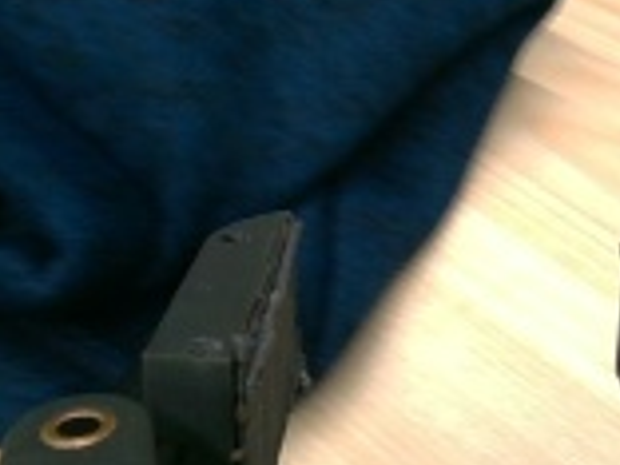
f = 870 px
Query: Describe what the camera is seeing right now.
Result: A dark blue piece of fabric lies in loose folds across a pale, wood-grained surface. A dark gripper finger with a rough, worn inner edge reaches in from the bottom of the view. The picture is somewhat blurry, and the surface on the right is brightly lit.
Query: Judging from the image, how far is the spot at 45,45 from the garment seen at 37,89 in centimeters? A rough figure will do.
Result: 1 centimeter.
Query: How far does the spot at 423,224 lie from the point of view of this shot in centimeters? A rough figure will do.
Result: 20 centimeters.
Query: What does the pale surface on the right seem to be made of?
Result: Light-coloured wood
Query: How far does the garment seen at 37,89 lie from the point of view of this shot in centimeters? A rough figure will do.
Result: 19 centimeters.
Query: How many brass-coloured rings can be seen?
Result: There is one brass-coloured ring.
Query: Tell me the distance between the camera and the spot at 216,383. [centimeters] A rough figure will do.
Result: 7 centimeters.
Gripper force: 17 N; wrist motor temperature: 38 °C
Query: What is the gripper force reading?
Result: 17 N
